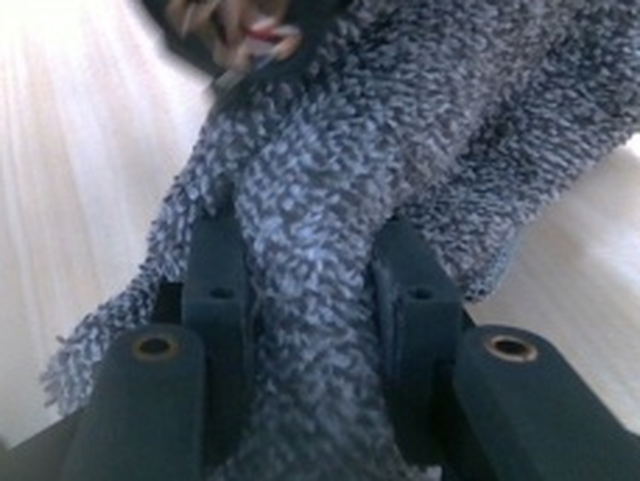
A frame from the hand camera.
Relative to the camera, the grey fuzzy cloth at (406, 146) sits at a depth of 9.5 centimeters.
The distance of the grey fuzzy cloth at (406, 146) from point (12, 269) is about 14.8 centimeters.
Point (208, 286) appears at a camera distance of 7.8 centimeters.
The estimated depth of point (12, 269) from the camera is 18.8 centimeters.
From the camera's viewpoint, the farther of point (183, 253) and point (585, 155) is point (585, 155).
